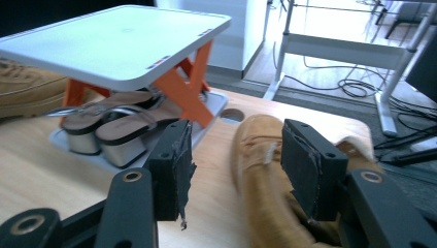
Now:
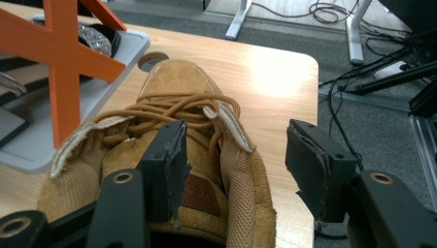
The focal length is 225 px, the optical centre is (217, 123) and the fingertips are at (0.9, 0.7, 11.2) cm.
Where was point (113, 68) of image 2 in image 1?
[208, 117]
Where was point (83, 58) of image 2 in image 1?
[197, 106]
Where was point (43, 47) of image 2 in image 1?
[185, 96]
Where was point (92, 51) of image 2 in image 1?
[201, 102]
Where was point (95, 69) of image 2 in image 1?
[200, 116]
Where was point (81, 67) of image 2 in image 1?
[195, 113]
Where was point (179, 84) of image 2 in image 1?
[273, 131]
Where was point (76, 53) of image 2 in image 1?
[195, 102]
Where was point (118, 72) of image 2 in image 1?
[209, 121]
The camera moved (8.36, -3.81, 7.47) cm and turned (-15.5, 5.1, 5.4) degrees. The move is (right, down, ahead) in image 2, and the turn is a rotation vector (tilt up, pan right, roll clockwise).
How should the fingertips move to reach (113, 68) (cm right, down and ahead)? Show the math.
In image 1: (208, 117)
Lens distortion: small
Corrected for the turn = (208, 117) rotated by (15.5, -5.1, -5.4) degrees = (183, 56)
Parallax in x = 183 - 113 = 70 px
Pixels from centre = 183 - 217 = -34 px
Depth = (focal length · move right - pixels from centre · move ahead) / parallax = (225 · 8.36 - (-34) · 7.47) / 70 = (1881 - (-253.98)) / 70 = 2134.98 / 70 = 30.5 cm
Right of the camera ≈ -14.2 cm
Down from the camera ≈ -7.5 cm
Offset = (right, down, depth) - fingertips = (-14.2, -7.5, 30.5) - (0.9, 0.7, 11.2) = (-15.1, -8.2, 19.3) cm
Between the fingers? no
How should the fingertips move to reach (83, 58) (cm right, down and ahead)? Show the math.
In image 1: (197, 106)
Lens distortion: small
Corrected for the turn = (197, 106) rotated by (15.5, -5.1, -5.4) degrees = (170, 44)
Parallax in x = 170 - 83 = 87 px
Pixels from centre = 170 - 217 = -47 px
Depth = (focal length · move right - pixels from centre · move ahead) / parallax = (225 · 8.36 - (-47) · 7.47) / 87 = (1881 - (-351.09)) / 87 = 2232.09 / 87 = 25.7 cm
Right of the camera ≈ -15.5 cm
Down from the camera ≈ -7.5 cm
Offset = (right, down, depth) - fingertips = (-15.5, -7.5, 25.7) - (0.9, 0.7, 11.2) = (-16.4, -8.2, 14.5) cm
Between the fingers? no
